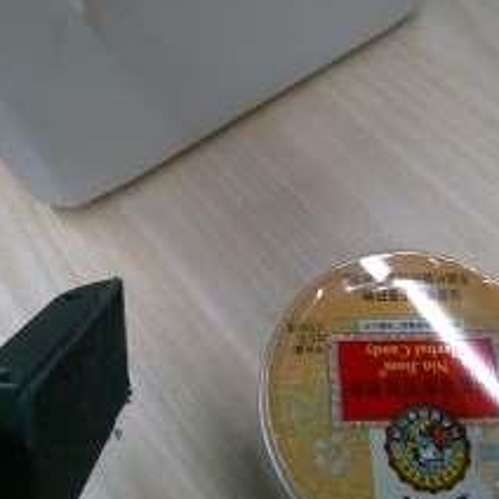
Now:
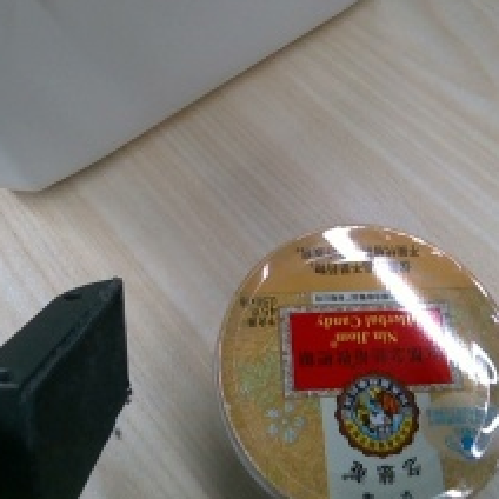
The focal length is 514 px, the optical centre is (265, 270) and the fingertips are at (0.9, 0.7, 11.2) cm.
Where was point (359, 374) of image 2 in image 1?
[409, 405]
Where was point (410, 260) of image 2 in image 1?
[460, 288]
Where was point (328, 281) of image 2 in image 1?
[376, 308]
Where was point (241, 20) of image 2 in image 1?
[286, 39]
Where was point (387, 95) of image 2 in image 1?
[430, 115]
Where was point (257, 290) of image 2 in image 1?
[304, 316]
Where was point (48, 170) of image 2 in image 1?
[88, 186]
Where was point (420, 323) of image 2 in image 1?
[470, 354]
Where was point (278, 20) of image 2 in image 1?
[322, 39]
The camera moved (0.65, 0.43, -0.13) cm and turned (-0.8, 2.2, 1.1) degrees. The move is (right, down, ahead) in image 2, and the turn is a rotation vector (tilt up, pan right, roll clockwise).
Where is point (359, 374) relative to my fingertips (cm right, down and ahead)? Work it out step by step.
Match in image 1: (409, 405)
Lens distortion: small
With the camera's turn undone = (409, 405) rotated by (0.8, -2.2, -1.1) degrees = (390, 393)
Disparity in x = 390 - 359 = 31 px
Pixels from centre = 390 - 265 = 125 px
Depth = (focal length * move right - pixels from centre * move ahead) / disparity = (514 * 0.65 - 125 * (-0.13)) / 31 = (334.1 - (-16.25)) / 31 = 350.35 / 31 = 11.3 cm
Right of the camera = (x - centre x) * depth / focal length = (359 - 265) * 11.3 / 514 = 2.1 cm
Down from the camera = (y - centre y) * depth / focal length = (374 - 270) * 11.3 / 514 = 2.3 cm
From the fingertips = (right, down, depth) - fingertips = (2.1, 2.3, 11.3) - (0.9, 0.7, 11.2) = (1.2, 1.6, 0.1) cm
Between the fingers? maybe
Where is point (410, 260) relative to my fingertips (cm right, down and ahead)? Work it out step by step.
Match in image 1: (460, 288)
Lens distortion: small
With the camera's turn undone = (460, 288) rotated by (0.8, -2.2, -1.1) degrees = (438, 277)
Disparity in x = 438 - 410 = 28 px
Pixels from centre = 438 - 265 = 173 px
Depth = (focal length * move right - pixels from centre * move ahead) / disparity = (514 * 0.65 - 173 * (-0.13)) / 28 = (334.1 - (-22.49)) / 28 = 356.59 / 28 = 12.7 cm
Right of the camera = (x - centre x) * depth / focal length = (410 - 265) * 12.7 / 514 = 3.6 cm
Down from the camera = (y - centre y) * depth / focal length = (260 - 270) * 12.7 / 514 = -0.2 cm
From the fingertips = (right, down, depth) - fingertips = (3.6, -0.2, 12.7) - (0.9, 0.7, 11.2) = (2.7, -0.9, 1.5) cm
Between the fingers? no
